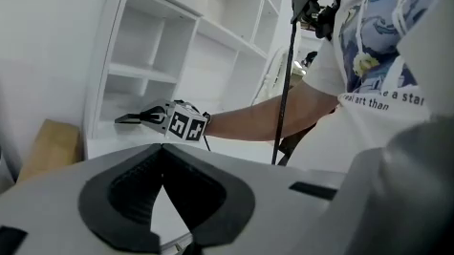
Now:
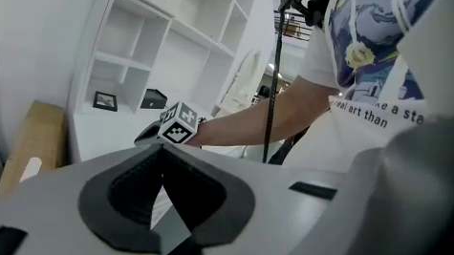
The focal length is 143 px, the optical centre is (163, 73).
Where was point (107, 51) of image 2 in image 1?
[124, 60]
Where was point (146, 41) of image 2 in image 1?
[169, 47]
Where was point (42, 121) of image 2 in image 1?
[54, 143]
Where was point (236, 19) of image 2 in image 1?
[266, 15]
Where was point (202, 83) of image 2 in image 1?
[230, 89]
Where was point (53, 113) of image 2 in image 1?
[66, 133]
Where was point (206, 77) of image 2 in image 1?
[236, 83]
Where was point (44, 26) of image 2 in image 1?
[51, 36]
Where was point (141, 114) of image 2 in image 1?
hidden
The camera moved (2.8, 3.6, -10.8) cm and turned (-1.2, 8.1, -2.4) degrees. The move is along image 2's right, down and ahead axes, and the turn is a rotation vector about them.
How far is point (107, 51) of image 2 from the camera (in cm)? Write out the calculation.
In image 1: (124, 60)
Lens distortion: small
With the camera's turn undone = (124, 60) rotated by (1.2, -8.1, 2.4) degrees = (102, 54)
Disparity in x = 102 − 107 = -5 px, too small to triangulate
Estimated depth ≈ 73.2 cm
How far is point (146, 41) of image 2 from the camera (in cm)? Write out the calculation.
In image 1: (169, 47)
Lens distortion: small
With the camera's turn undone = (169, 47) rotated by (1.2, -8.1, 2.4) degrees = (150, 44)
Disparity in x = 150 − 146 = 4 px, too small to triangulate
Estimated depth ≈ 71.4 cm
